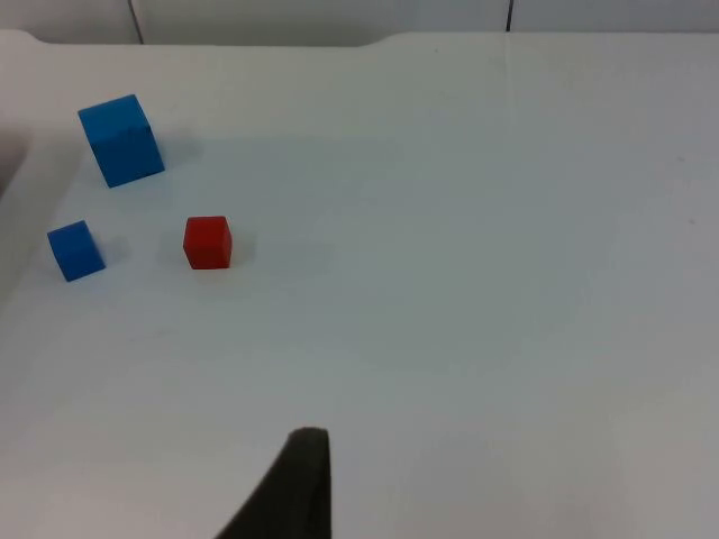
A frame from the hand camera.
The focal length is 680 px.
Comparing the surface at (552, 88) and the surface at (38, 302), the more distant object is the surface at (552, 88).
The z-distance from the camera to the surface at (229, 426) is forty-three centimetres.
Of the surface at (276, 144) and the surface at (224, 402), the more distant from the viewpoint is the surface at (276, 144).
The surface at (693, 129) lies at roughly sixty-one centimetres from the camera.
